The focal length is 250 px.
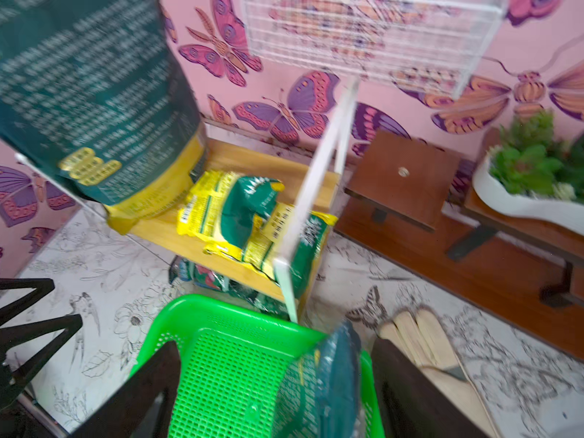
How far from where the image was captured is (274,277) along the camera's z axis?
298 millimetres

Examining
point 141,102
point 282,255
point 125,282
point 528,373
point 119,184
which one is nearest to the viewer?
point 282,255

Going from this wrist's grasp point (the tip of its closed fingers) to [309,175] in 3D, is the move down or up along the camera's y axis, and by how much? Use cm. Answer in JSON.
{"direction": "up", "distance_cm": 8.2}

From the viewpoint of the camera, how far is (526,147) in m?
0.28

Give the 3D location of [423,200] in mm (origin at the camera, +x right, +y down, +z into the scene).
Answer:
(211, -27, 412)

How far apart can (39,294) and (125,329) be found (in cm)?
23.9

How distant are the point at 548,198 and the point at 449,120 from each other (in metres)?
0.26

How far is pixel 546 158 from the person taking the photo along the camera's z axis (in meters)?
0.27

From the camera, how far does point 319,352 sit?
8.40 inches

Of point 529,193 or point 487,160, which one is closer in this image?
point 529,193

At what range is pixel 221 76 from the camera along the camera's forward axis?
631 mm

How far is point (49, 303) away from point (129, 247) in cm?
19.2

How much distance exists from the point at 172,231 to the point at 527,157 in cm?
44.0

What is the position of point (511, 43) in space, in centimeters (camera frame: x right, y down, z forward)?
(31.9, -23.9, 37.7)

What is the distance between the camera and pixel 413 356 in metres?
0.45

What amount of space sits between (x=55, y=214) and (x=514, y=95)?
105.3cm

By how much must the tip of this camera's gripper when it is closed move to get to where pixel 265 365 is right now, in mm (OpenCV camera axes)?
(-44, 202, 357)

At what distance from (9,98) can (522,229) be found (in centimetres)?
51.5

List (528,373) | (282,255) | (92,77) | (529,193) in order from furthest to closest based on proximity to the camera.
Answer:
1. (528,373)
2. (529,193)
3. (92,77)
4. (282,255)

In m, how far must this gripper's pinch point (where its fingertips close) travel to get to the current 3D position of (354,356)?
0.12

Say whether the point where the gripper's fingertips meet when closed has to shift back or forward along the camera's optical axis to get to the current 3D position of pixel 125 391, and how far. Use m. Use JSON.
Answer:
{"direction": "back", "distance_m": 0.029}

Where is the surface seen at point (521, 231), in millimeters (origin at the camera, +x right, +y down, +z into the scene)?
(271, 14, 312)

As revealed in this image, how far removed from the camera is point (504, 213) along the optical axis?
0.31 meters

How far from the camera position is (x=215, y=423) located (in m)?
0.41

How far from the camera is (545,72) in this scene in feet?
1.27

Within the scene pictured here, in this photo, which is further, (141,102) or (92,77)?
(141,102)

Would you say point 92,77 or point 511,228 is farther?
point 511,228
